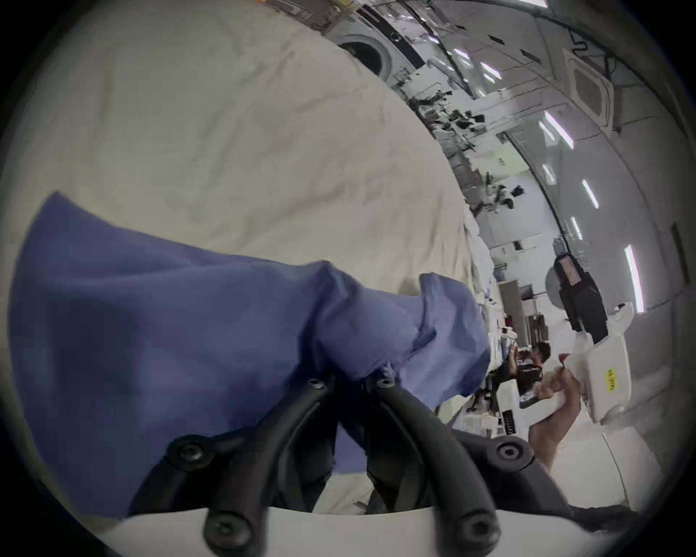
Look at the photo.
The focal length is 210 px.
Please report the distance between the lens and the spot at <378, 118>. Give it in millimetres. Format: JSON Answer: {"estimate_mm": 320}
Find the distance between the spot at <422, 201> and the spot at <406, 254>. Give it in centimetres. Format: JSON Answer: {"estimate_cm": 16.0}
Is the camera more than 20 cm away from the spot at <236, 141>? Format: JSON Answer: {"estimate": false}
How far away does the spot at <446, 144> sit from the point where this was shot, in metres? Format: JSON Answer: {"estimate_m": 3.545}
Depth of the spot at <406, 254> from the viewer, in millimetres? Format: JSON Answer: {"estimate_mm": 254}
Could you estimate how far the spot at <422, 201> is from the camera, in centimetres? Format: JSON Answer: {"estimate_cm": 34.8}
